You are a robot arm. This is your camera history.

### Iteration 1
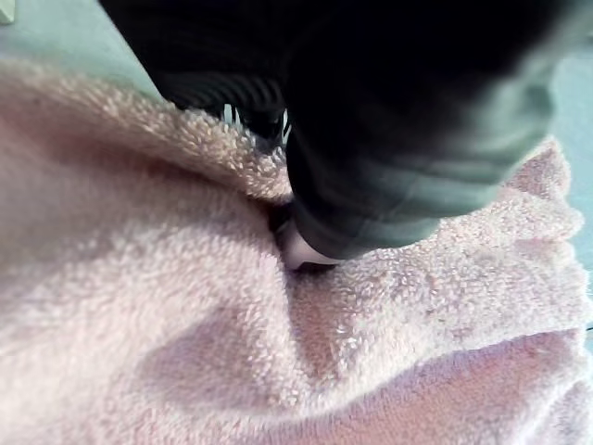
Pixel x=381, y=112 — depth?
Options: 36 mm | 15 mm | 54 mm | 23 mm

54 mm


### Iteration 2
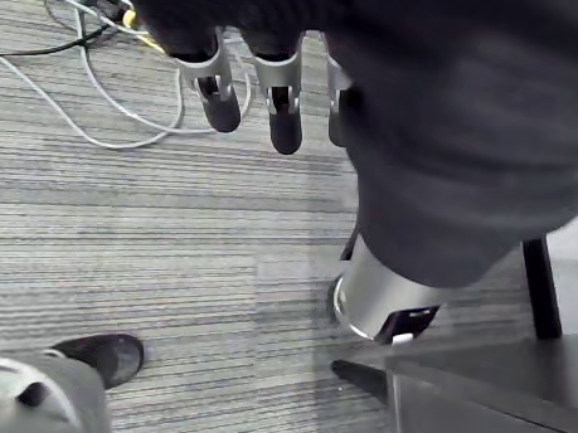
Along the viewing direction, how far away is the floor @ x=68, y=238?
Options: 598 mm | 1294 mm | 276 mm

598 mm

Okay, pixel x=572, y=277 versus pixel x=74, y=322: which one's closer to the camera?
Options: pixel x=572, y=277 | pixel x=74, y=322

pixel x=74, y=322

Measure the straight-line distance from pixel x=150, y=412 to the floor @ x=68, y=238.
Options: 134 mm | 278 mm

278 mm

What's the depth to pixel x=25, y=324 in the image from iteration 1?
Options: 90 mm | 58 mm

90 mm

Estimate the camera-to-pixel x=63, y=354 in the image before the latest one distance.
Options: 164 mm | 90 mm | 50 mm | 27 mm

90 mm

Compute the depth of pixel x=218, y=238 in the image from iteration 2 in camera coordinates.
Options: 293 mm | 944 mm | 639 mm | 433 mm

639 mm

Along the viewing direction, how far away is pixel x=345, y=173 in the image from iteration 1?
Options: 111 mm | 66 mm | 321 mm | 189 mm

66 mm

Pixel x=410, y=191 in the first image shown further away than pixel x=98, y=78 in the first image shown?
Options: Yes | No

No

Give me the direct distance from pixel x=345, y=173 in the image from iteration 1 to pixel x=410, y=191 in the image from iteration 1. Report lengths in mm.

16 mm.

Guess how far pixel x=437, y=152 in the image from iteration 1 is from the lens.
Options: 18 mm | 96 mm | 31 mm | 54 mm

54 mm

